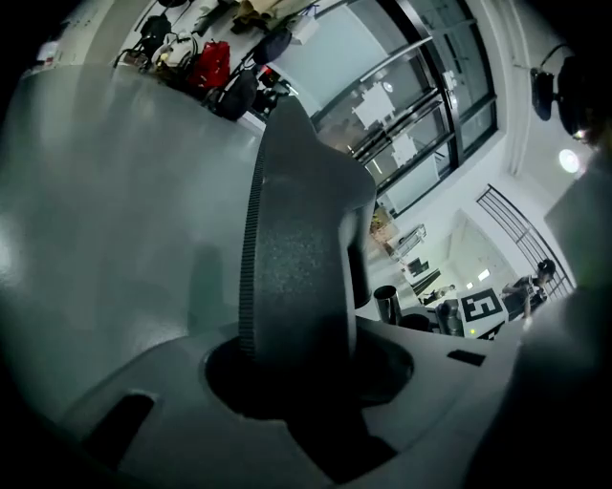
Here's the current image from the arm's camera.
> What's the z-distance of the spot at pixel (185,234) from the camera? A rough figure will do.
About 9 in.
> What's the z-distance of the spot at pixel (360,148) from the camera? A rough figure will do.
About 72 in.
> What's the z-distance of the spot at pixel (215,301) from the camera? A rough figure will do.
About 8 in.
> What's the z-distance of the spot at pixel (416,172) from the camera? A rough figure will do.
About 89 in.
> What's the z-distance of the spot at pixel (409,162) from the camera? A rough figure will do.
About 81 in.
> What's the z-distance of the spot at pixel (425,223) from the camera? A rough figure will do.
About 117 in.
